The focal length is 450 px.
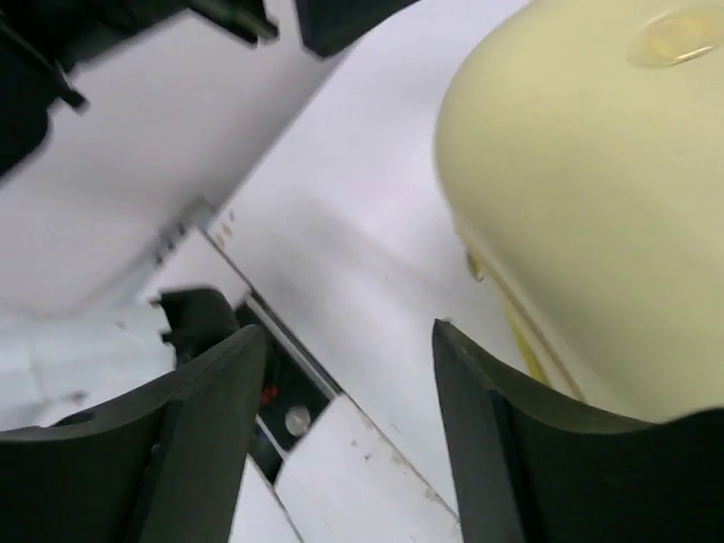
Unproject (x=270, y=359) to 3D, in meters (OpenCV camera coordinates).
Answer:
(-0.107, 0.097, 0.514)

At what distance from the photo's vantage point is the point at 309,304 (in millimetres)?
528

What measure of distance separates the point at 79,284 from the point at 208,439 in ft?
2.380

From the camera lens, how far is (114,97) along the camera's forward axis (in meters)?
0.573

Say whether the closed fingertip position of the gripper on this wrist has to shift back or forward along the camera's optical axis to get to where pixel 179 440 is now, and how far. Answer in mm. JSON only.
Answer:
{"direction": "back", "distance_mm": 71}

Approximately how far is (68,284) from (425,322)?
56.6 cm

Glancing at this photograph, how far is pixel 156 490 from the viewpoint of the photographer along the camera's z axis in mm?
70

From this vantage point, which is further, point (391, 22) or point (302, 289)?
point (391, 22)

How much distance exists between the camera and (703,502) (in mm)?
34

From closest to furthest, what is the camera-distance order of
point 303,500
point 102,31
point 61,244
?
1. point 102,31
2. point 303,500
3. point 61,244

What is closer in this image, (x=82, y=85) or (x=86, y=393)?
(x=86, y=393)

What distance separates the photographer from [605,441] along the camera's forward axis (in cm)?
4.3

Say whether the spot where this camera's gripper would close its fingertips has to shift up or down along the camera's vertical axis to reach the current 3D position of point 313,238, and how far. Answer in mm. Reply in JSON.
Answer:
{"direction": "up", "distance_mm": 66}

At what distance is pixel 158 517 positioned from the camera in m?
0.071

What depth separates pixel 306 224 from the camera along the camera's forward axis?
586 mm

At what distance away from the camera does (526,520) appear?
6.6 centimetres

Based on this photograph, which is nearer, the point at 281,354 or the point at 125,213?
the point at 281,354

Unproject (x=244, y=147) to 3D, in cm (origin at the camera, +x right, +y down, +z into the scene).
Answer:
(-19.5, -20.8, 72.9)

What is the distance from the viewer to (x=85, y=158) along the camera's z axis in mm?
593

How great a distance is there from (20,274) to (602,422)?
0.764 m

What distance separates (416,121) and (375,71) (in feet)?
0.458

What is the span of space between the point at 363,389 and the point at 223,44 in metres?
0.506

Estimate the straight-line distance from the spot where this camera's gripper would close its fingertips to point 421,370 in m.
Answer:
0.293

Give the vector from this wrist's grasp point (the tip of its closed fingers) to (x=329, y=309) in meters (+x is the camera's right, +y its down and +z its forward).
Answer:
(-0.034, 0.020, 0.362)

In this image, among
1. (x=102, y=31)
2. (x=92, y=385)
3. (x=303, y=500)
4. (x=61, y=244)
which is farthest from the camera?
(x=61, y=244)

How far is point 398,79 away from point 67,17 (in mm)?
456

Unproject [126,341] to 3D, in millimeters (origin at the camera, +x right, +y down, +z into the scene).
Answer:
(-197, 55, 366)
